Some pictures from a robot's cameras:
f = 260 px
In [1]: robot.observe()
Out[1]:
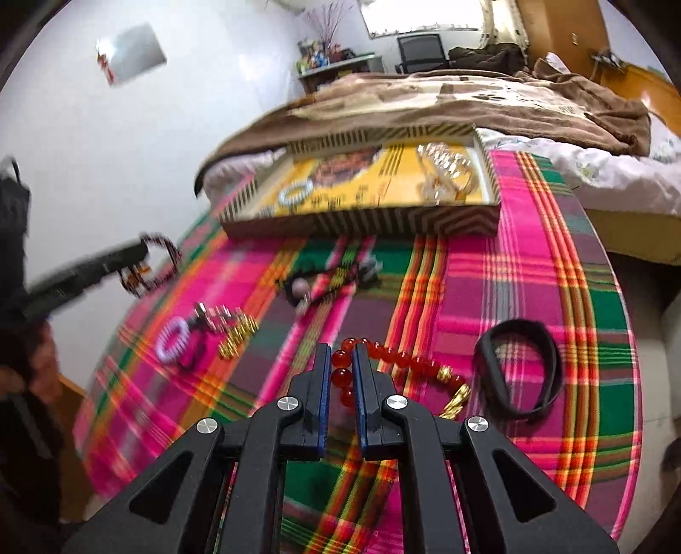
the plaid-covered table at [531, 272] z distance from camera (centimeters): 16.6
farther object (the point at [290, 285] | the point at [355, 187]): point at [355, 187]
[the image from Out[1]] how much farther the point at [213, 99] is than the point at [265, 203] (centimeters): 89.5
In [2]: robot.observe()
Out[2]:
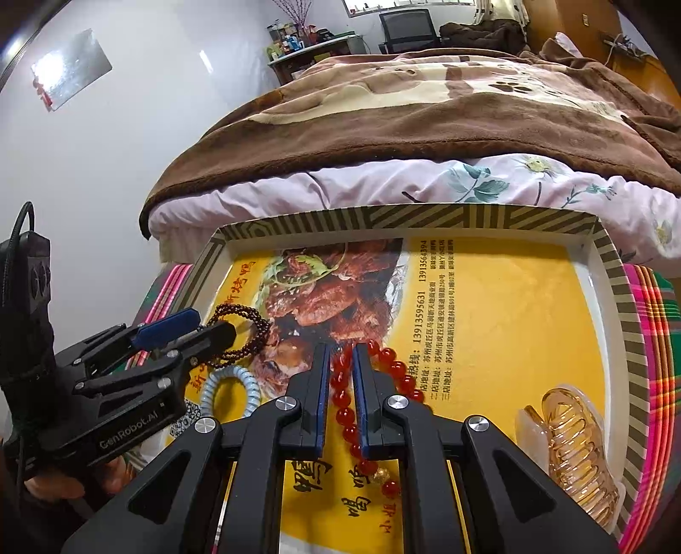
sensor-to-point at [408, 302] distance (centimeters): 16.1
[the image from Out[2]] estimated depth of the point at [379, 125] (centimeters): 43.6
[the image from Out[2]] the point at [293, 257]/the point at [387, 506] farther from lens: point at [293, 257]
